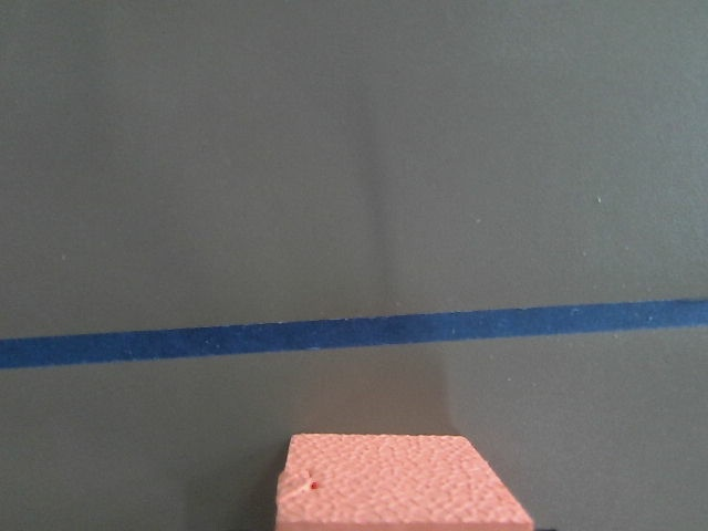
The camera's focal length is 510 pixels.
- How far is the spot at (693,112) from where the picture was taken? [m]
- 0.179m
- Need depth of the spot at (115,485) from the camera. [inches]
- 6.6in
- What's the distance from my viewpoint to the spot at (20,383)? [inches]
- 6.6in
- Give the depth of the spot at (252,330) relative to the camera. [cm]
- 17.0cm
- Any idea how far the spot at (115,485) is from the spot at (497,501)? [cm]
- 12.1cm
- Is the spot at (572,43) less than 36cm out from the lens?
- Yes
